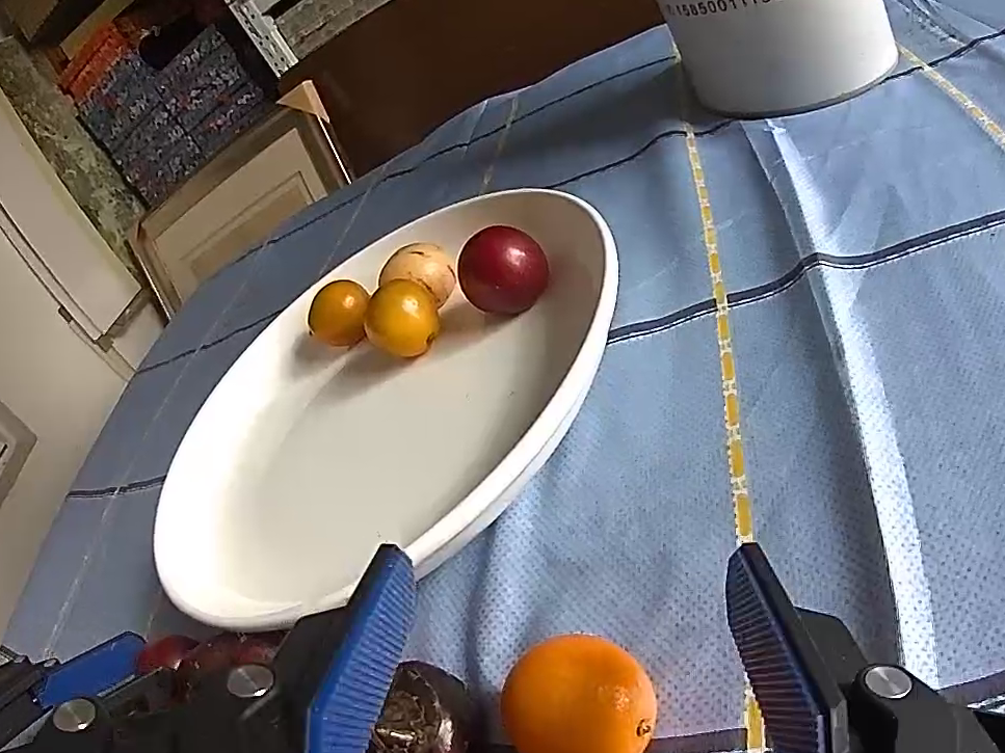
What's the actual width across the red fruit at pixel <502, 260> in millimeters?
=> Roughly 41 millimeters.
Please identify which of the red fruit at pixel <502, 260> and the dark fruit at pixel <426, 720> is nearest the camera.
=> The dark fruit.
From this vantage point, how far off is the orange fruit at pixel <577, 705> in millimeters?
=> Roughly 132 millimeters.
